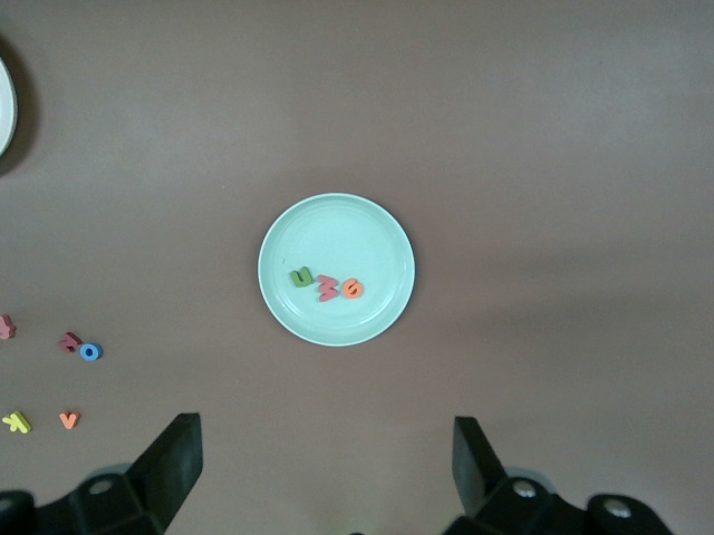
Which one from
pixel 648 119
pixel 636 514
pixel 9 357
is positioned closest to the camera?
pixel 636 514

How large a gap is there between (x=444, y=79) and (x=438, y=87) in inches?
0.44

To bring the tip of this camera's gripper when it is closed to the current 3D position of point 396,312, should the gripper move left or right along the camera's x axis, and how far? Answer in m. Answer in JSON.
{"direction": "right", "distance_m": 0.059}

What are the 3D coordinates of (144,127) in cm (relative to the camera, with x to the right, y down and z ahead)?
(-27.0, -17.8, 53.8)

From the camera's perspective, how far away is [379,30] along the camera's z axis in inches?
20.17

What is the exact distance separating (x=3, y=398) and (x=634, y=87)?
94.6 centimetres

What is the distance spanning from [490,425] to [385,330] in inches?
8.28

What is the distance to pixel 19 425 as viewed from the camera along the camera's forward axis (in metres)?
0.615

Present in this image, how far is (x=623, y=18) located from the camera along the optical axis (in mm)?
508

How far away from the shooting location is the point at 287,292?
57.3 centimetres

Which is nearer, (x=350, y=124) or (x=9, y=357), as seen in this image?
(x=350, y=124)

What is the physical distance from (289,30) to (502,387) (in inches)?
21.37

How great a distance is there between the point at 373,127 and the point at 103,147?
343 mm

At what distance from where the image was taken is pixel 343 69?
20.55 inches

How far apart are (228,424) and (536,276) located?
47.9cm

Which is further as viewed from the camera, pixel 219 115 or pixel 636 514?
pixel 219 115

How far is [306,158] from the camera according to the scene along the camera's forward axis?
0.544 meters

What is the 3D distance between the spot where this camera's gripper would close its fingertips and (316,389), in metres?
0.462

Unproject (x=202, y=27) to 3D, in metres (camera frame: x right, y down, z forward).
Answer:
(-0.189, -0.291, 0.513)

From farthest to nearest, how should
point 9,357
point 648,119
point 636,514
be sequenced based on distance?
point 9,357, point 648,119, point 636,514

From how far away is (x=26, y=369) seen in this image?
1.991ft

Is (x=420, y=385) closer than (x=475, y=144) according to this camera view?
No

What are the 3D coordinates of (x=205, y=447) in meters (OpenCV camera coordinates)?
(-0.227, 0.263, 0.631)

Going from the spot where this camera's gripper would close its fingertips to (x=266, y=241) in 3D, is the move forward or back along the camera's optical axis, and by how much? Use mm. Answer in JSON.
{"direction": "forward", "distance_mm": 374}

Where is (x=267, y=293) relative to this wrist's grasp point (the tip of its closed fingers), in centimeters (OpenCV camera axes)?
(-10.9, -2.8, 39.5)

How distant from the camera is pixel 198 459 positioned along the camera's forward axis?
148 millimetres

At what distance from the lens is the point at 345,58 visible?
51.9cm
